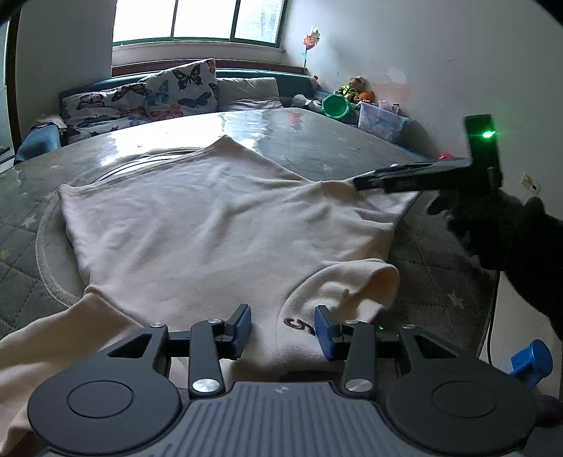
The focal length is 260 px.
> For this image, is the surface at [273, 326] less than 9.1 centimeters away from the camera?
No.
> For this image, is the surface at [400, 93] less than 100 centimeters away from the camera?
No.
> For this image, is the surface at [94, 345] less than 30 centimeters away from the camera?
Yes.
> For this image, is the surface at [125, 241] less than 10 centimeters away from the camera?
No.
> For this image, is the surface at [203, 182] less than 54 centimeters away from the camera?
Yes.
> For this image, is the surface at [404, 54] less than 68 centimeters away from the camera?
No.
